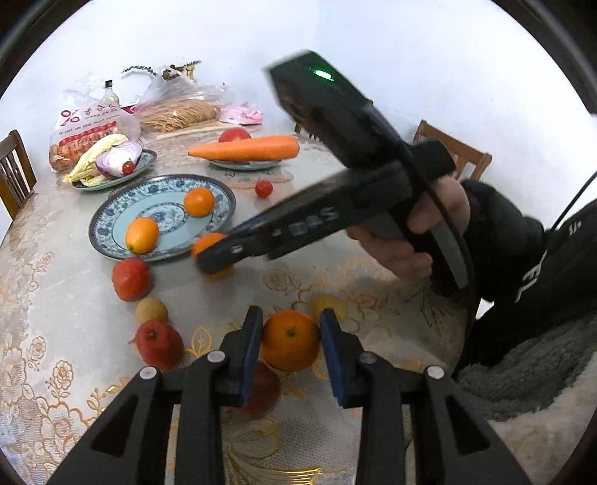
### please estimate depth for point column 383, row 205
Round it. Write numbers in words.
four inches

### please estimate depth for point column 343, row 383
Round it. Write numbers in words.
three inches

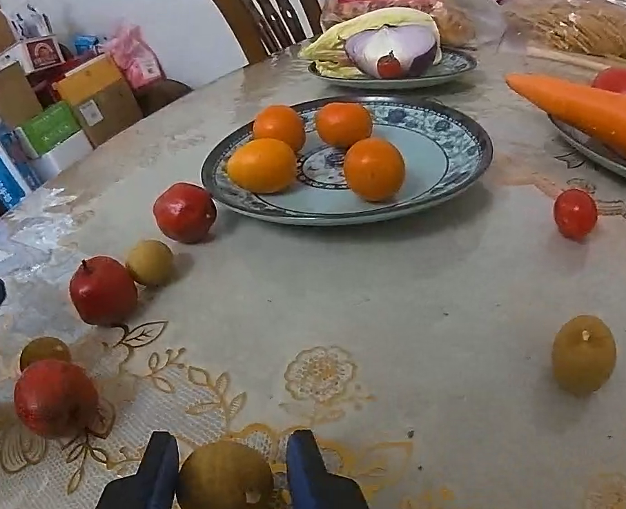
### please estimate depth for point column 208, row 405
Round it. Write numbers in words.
six inches

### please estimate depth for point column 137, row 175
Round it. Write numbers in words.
thirteen inches

